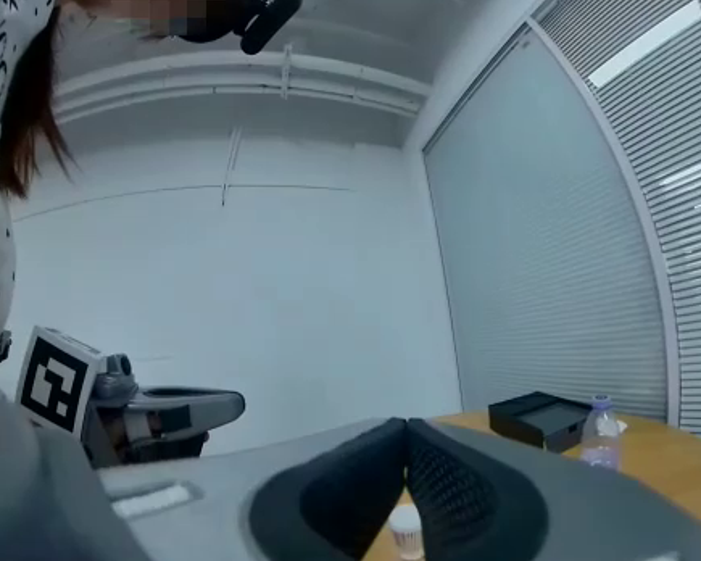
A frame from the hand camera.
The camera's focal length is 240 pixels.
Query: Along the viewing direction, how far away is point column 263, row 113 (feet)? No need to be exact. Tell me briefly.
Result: Point column 263, row 113 sits about 6 ft away.
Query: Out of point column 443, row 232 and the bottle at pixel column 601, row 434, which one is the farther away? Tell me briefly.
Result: Point column 443, row 232.
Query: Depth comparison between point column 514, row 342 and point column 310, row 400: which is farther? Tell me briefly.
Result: Point column 310, row 400 is more distant.
